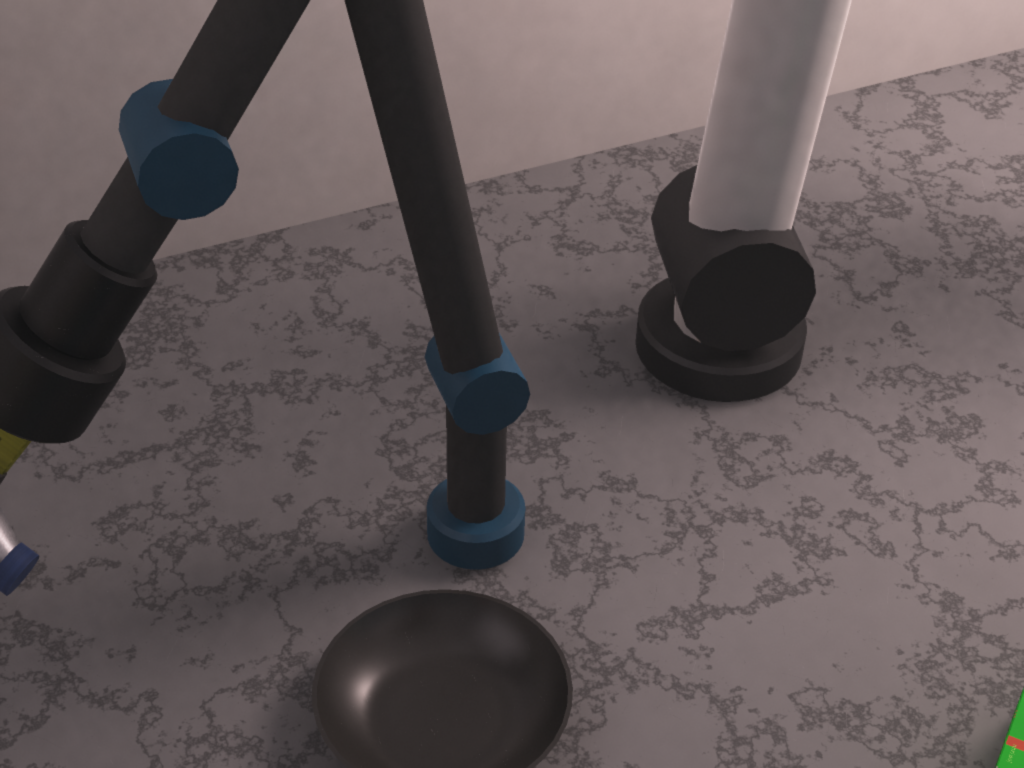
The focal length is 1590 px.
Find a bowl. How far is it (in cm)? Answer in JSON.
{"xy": [442, 685], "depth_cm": 102.6}
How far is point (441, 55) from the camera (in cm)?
136.4
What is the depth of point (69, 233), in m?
0.856
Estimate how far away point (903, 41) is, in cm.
159.1
